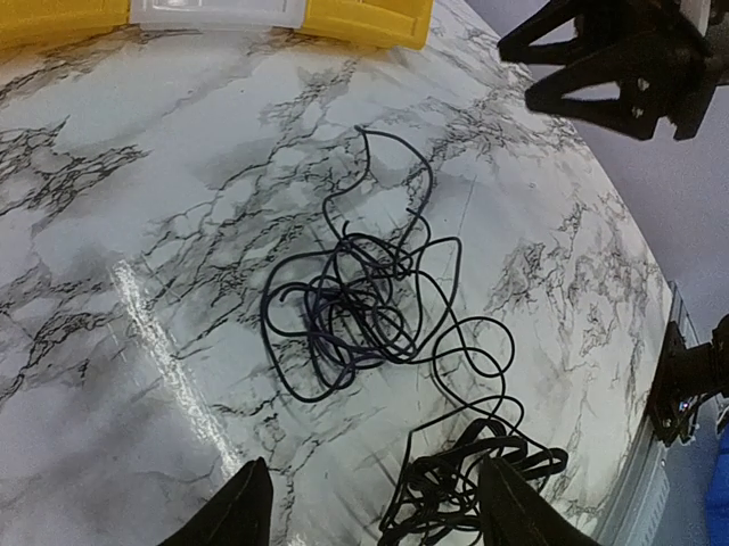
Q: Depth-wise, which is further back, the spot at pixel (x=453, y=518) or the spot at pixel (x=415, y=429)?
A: The more distant is the spot at pixel (x=415, y=429).
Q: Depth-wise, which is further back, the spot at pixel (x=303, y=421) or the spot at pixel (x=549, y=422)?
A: The more distant is the spot at pixel (x=549, y=422).
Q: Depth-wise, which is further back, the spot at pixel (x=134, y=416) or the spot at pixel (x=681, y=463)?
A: The more distant is the spot at pixel (x=681, y=463).
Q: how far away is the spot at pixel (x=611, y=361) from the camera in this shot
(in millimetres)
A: Estimated at 309 mm.
